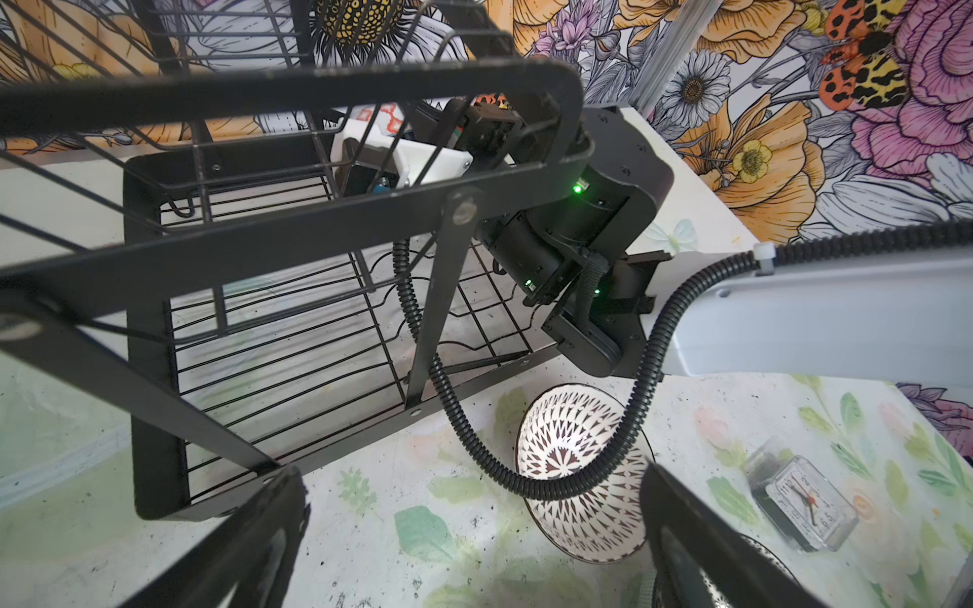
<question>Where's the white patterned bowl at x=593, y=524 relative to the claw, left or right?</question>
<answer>Right</answer>
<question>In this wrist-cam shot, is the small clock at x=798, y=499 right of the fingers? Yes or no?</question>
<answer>Yes</answer>
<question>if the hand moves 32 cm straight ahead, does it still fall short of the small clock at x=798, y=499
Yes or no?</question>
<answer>No</answer>
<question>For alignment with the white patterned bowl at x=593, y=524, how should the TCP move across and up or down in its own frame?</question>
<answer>96 mm to the right, 185 mm down</answer>
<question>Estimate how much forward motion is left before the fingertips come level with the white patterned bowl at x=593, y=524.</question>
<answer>Approximately 101 mm</answer>
